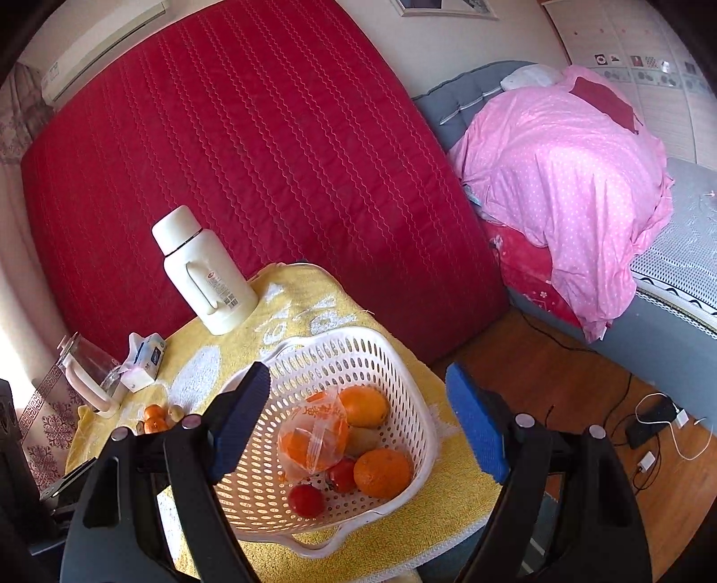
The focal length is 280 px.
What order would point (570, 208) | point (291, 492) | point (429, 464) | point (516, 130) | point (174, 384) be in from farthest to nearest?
point (516, 130), point (570, 208), point (174, 384), point (291, 492), point (429, 464)

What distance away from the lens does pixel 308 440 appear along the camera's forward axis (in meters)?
0.165

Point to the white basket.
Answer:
(413, 410)

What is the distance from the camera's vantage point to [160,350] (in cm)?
50.9

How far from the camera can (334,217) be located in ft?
2.978

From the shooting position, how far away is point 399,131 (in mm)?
906

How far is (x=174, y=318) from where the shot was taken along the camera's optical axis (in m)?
0.825

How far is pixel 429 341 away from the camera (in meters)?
1.067

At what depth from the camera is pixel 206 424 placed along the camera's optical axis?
0.072 m

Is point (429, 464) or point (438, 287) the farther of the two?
point (438, 287)

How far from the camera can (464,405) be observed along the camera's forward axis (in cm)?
9.4

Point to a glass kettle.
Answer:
[88,377]

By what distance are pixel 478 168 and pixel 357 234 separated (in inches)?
25.39

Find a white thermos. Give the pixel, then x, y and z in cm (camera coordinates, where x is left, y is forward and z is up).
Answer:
(204, 274), at (26.1, 42.7, 3.5)

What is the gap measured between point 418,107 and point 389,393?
4.387 ft

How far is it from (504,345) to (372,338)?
1012 millimetres

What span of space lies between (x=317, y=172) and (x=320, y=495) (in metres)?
0.912

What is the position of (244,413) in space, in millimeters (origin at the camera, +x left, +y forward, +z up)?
(41, 89, -44)

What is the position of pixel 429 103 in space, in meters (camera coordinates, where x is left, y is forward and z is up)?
(-0.368, 1.090, 0.943)

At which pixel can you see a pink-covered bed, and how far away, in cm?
(565, 180), 59.9 cm
